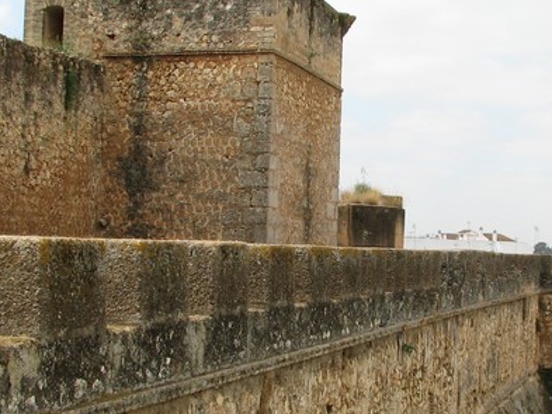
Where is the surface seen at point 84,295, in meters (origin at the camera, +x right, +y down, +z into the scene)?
(-0.90, 0.42, 4.81)

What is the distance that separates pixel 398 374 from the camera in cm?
1096

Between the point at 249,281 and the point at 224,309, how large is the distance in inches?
19.0

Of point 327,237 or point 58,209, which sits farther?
point 327,237

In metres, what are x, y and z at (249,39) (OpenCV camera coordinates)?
(-0.31, -1.96, 12.15)

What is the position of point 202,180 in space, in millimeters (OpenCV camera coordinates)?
(-873, -317, 12270)

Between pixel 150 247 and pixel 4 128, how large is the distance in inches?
210

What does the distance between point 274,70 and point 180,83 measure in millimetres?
1155

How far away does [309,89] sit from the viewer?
13.4 m

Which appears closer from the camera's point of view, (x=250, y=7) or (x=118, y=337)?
(x=118, y=337)

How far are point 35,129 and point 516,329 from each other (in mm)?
12344

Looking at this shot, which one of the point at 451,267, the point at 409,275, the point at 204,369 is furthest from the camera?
the point at 451,267

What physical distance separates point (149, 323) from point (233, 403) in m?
1.39

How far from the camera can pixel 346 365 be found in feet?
29.6

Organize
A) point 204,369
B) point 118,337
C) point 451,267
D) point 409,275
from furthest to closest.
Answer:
point 451,267 → point 409,275 → point 204,369 → point 118,337

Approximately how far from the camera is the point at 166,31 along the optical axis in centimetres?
1243

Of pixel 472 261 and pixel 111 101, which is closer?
pixel 111 101

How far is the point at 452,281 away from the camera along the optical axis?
45.0ft

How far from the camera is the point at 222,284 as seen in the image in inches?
248

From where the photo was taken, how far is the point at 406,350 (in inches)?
446

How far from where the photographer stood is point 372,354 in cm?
991

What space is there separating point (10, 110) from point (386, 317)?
14.2 ft

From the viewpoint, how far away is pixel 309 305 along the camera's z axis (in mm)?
7873
